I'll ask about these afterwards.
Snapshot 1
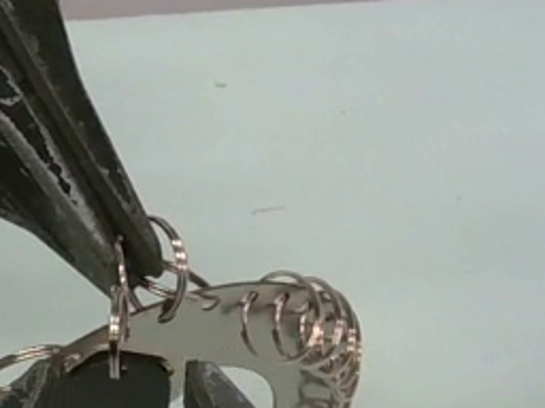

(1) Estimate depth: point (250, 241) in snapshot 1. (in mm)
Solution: Relative to the camera, point (250, 241) in snapshot 1 sits at a depth of 563 mm.
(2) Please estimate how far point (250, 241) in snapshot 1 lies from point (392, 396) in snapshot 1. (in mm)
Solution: The actual distance between point (250, 241) in snapshot 1 and point (392, 396) in snapshot 1 is close to 139 mm.
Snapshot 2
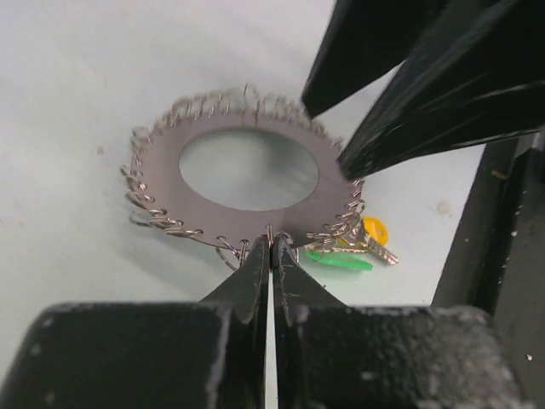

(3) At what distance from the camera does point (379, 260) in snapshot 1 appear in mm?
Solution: The photo places point (379, 260) in snapshot 1 at a depth of 580 mm.
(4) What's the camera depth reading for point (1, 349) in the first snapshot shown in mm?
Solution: Point (1, 349) in the first snapshot shown lies at roughly 458 mm from the camera.
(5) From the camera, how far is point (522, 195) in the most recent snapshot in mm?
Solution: Point (522, 195) in the most recent snapshot lies at roughly 277 mm from the camera.
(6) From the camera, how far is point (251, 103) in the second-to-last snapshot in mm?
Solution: The depth of point (251, 103) in the second-to-last snapshot is 672 mm.
